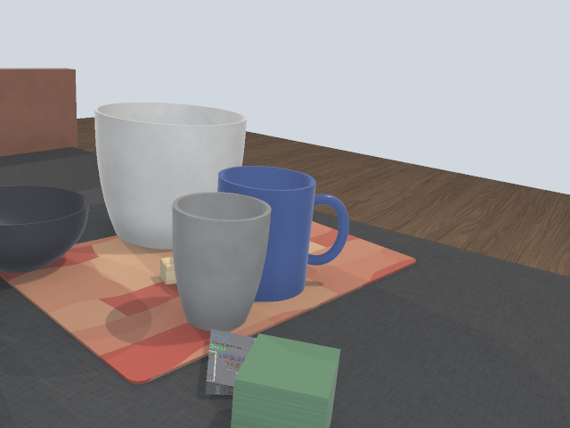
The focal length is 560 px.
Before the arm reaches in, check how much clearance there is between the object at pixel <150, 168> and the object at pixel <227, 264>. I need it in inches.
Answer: 3.7
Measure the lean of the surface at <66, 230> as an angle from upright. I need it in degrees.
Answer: 8
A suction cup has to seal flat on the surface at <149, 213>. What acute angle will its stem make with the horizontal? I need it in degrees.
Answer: 11
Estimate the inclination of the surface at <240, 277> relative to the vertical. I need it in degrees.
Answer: 7
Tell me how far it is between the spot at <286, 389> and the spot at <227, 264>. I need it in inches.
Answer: 5.3
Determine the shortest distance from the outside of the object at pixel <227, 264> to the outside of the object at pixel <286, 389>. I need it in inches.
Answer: 3.1
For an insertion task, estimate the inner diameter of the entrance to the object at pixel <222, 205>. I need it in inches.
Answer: 2.7
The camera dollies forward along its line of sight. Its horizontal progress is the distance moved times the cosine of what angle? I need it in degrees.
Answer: 18
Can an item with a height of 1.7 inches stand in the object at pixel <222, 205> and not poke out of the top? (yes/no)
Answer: Yes.
